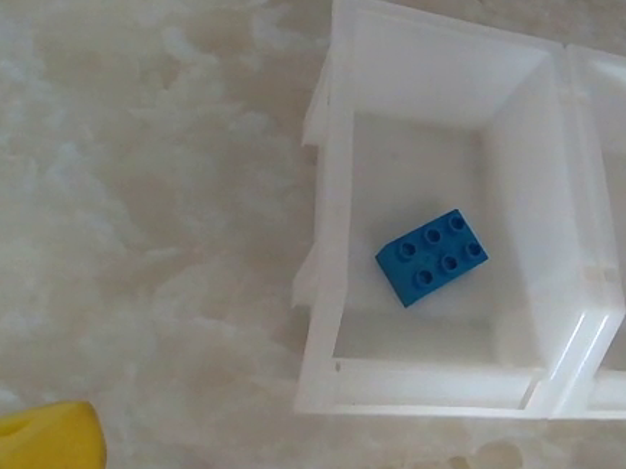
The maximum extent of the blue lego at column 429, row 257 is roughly 0.05 meters.
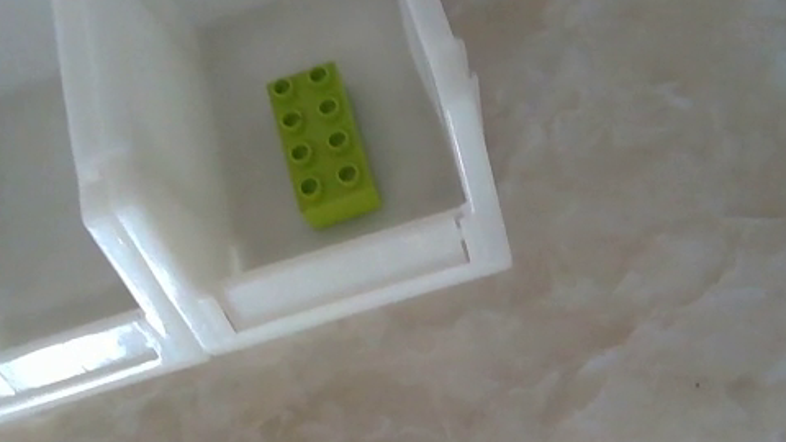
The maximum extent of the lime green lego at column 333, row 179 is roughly 0.07 meters.
